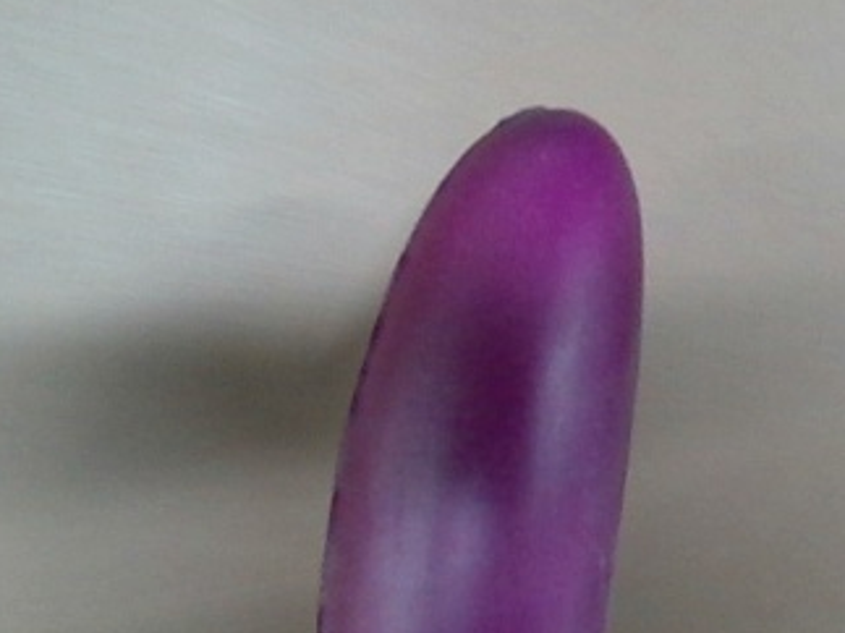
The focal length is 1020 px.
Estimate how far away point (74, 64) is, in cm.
16.6
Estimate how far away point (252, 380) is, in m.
0.179
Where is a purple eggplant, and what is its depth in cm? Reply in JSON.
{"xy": [490, 425], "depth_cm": 10.8}
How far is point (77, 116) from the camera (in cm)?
16.7
